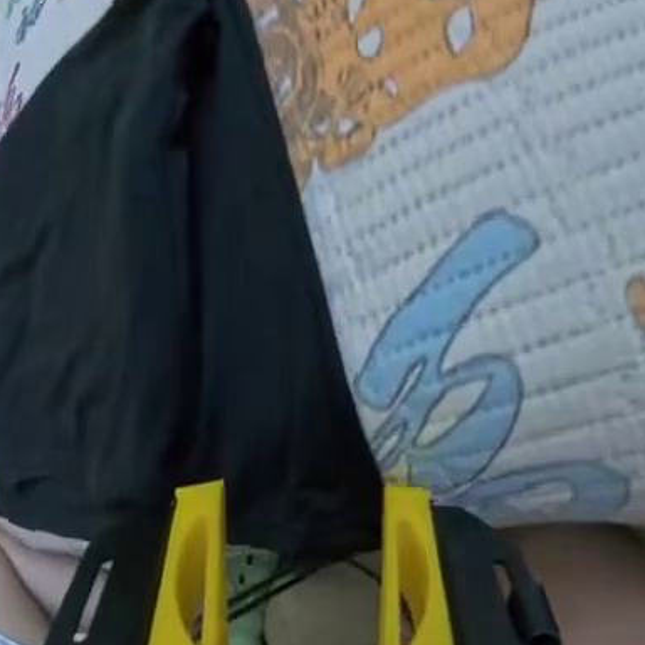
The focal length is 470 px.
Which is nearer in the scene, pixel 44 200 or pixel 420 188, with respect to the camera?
pixel 420 188

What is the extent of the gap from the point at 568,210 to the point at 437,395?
60 mm

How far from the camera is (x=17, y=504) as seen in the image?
34.3 centimetres

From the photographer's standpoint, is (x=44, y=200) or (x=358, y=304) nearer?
(x=358, y=304)

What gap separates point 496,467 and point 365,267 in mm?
69

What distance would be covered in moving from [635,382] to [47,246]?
0.308 meters

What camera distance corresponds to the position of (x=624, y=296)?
4.08 inches

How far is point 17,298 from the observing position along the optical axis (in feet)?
1.010

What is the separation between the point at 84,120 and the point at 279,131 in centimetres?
14.3

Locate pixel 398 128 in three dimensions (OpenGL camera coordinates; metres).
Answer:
(0.023, 0.060, -0.143)

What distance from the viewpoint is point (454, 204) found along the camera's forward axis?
0.130m

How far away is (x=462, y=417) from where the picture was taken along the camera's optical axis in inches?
5.00

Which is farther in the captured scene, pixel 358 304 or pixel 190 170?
pixel 190 170

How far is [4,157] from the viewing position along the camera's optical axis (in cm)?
31.4

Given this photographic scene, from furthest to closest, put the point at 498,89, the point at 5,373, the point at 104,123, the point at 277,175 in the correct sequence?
the point at 5,373 > the point at 104,123 > the point at 277,175 > the point at 498,89

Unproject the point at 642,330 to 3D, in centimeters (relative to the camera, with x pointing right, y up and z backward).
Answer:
(7.6, 0.4, -10.1)

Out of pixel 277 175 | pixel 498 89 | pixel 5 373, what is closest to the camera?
pixel 498 89

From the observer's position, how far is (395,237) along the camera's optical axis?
13.9 cm

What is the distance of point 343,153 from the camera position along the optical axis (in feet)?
0.504

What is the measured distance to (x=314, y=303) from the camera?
0.498ft

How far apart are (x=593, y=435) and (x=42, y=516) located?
37.6 cm

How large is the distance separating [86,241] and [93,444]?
0.110 metres

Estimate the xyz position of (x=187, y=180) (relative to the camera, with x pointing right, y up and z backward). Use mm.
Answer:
(-52, 59, -189)
